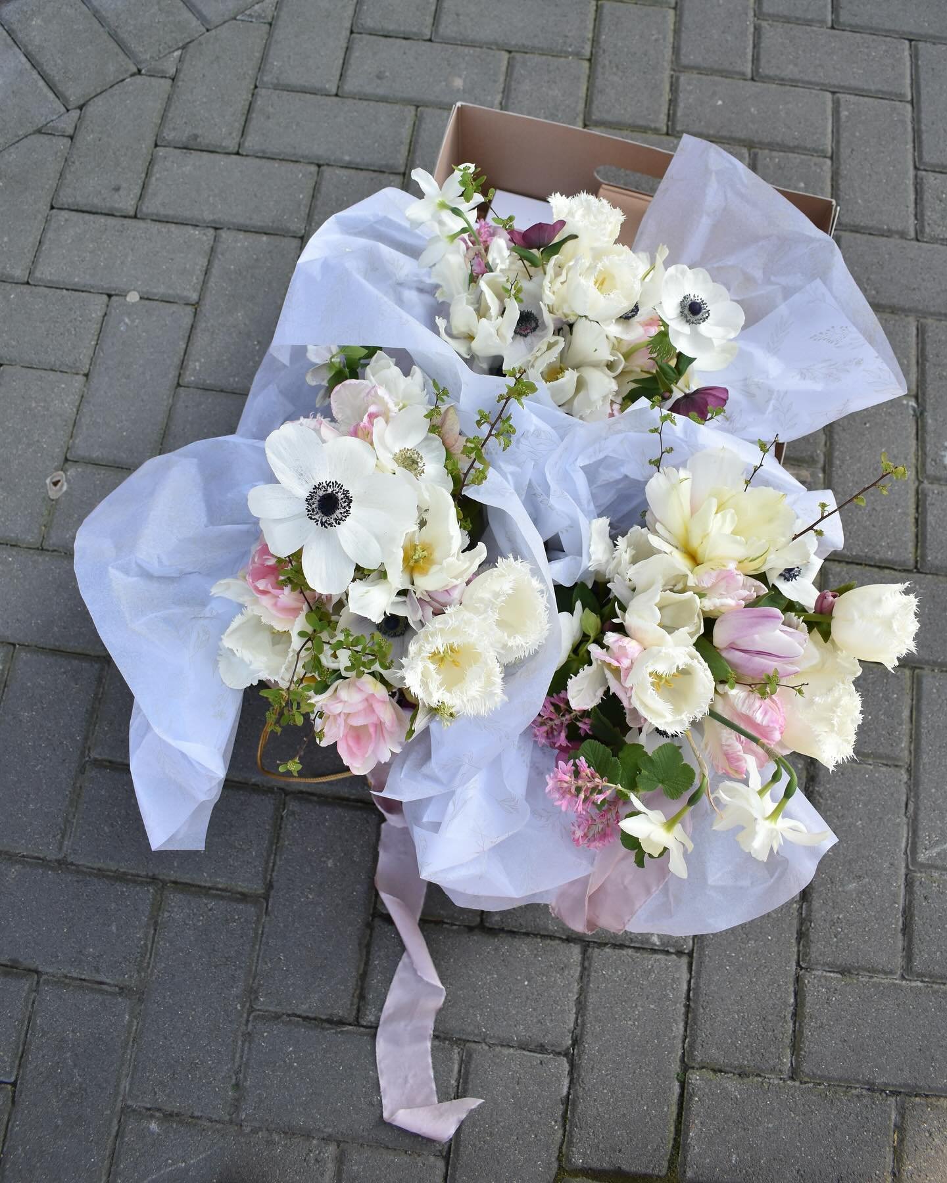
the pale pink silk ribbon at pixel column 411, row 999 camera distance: 4 feet
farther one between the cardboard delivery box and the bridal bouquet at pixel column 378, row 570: the cardboard delivery box
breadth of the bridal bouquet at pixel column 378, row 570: 1 foot
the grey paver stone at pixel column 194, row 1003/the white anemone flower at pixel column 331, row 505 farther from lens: the grey paver stone
